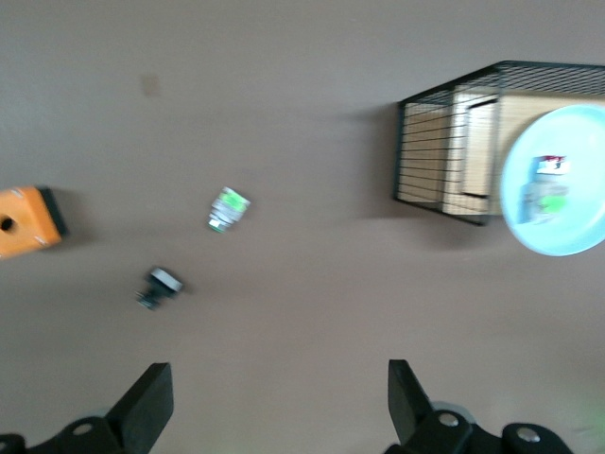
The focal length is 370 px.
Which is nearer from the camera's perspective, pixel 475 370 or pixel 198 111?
pixel 198 111

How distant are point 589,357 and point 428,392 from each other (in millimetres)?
341

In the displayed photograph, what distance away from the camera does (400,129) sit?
0.583 metres

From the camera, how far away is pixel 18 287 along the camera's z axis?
552mm

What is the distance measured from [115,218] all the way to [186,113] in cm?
19.0

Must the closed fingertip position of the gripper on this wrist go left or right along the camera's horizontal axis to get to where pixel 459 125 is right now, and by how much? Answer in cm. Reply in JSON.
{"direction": "right", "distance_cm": 19.1}

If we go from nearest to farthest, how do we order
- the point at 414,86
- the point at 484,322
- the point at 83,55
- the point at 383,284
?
the point at 83,55 < the point at 414,86 < the point at 383,284 < the point at 484,322

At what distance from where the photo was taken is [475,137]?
43.4cm

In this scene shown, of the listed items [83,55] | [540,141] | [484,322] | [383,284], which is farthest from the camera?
[484,322]

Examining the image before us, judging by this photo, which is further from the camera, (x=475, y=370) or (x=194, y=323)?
(x=475, y=370)

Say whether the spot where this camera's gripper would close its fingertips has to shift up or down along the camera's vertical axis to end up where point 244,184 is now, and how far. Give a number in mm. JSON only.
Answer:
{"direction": "up", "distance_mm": 134}

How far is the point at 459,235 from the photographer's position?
2.090 feet

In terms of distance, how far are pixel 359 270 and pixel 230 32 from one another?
41.9 cm

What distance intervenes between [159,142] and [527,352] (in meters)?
0.761

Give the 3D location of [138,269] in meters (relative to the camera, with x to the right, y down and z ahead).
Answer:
(-0.262, 0.059, 0.572)

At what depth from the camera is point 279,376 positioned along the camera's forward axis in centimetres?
64.2

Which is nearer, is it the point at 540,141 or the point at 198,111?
the point at 540,141

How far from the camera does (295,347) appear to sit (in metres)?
0.635

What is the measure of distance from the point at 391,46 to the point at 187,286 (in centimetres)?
49.2

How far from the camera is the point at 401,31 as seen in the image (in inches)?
21.92

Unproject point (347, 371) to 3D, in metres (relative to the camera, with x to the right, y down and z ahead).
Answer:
(0.075, 0.252, 0.658)

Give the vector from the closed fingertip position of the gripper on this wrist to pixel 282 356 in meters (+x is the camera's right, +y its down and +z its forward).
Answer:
(-0.030, 0.154, 0.470)

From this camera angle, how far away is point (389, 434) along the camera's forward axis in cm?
69.9

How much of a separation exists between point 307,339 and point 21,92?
565 mm

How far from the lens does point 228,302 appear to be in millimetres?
602

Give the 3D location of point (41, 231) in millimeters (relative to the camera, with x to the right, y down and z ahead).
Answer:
(-353, 0, 484)

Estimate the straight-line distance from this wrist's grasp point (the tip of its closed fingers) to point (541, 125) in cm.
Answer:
43.7
